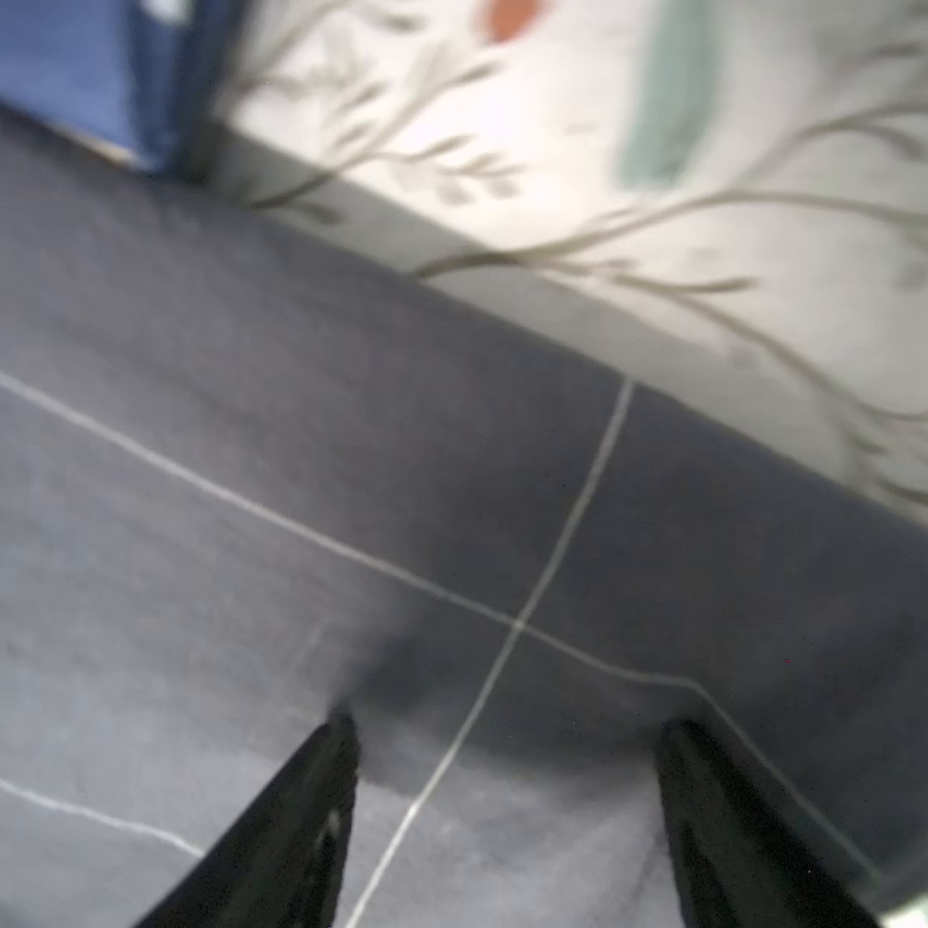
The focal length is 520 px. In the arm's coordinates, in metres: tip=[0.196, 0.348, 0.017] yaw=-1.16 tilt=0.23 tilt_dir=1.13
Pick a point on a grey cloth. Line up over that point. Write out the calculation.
Grey cloth: at (286, 494)
Where the gripper would land: (524, 755)
Offset right in the image ~ -0.038 m
Offset up in the image ~ 0.047 m
Image right, in the arm's axes = (cos(yaw), sin(yaw)) = (cos(-1.16), sin(-1.16)) = (0.399, -0.917)
Image up, in the arm's axes = (-sin(yaw), cos(yaw)) = (0.917, 0.399)
Move = offset right * image right + offset up * image up = -0.038 * (0.399, -0.917) + 0.047 * (0.917, 0.399) = (0.028, 0.054) m
Target = tip + move = (0.196, 0.348) + (0.028, 0.054) = (0.224, 0.402) m
Distance to move = sqrt(0.028**2 + 0.054**2) = 0.061 m
Lined up already (within 0.02 m)? 0.061 >= 0.02, so no
